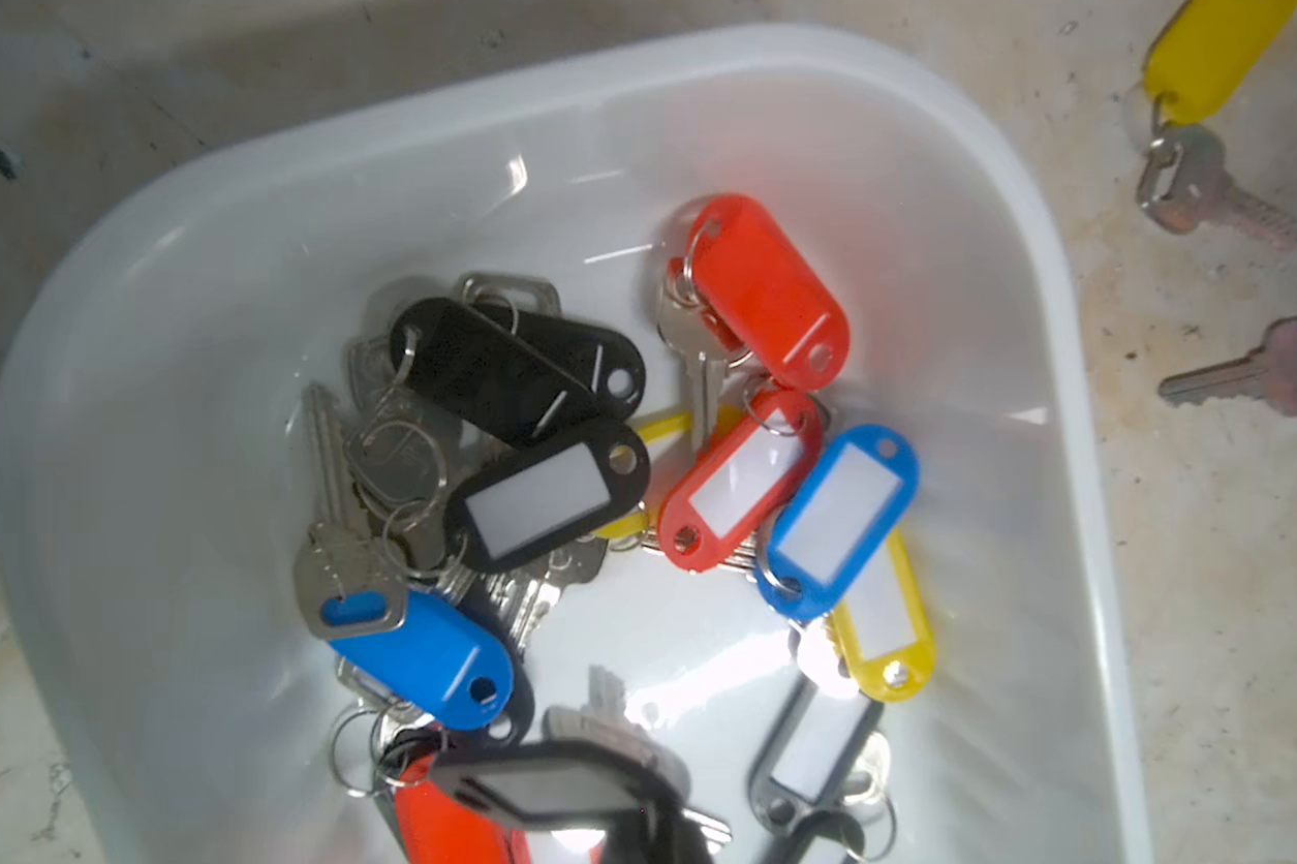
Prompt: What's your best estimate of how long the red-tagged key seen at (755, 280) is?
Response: The overall length of the red-tagged key seen at (755, 280) works out to 4.7 cm.

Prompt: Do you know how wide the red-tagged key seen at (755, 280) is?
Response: The estimated width of the red-tagged key seen at (755, 280) is 2.1 cm.

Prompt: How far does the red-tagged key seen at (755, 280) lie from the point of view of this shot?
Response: Seen from the camera, the red-tagged key seen at (755, 280) lies at a depth of 15.2 cm.

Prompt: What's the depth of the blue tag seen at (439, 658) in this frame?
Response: The z-distance from the camera to the blue tag seen at (439, 658) is 15.1 cm.

